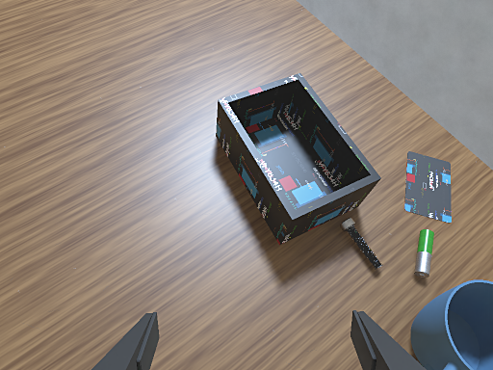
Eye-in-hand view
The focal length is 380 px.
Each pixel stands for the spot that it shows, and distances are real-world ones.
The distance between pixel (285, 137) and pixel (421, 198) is 17.2 cm.
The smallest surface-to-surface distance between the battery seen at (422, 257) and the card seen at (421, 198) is 2.3 cm.
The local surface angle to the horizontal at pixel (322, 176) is 0 degrees.
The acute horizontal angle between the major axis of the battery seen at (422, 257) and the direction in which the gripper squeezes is 70 degrees.
